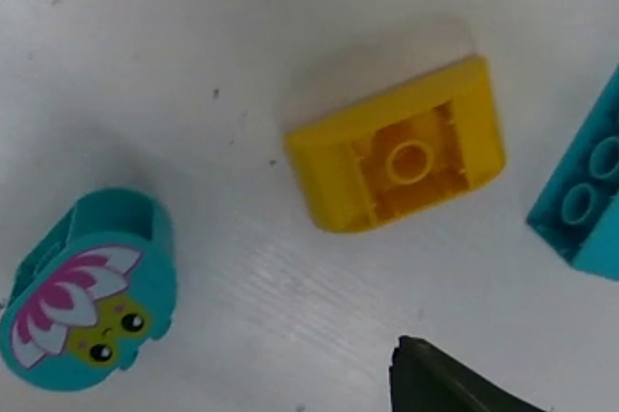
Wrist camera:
Operator: Starting at the middle of the photo, does the path to the yellow plastic brick at x=416, y=143 head towards or away from the left border?
A) away from B) towards
Robot: A
Operator: Which way, right or left in the camera's view, would the yellow plastic brick at x=416, y=143 move if kicked on the side turned away from the pale teal oval lego at x=107, y=254?
A) left B) right
Robot: A
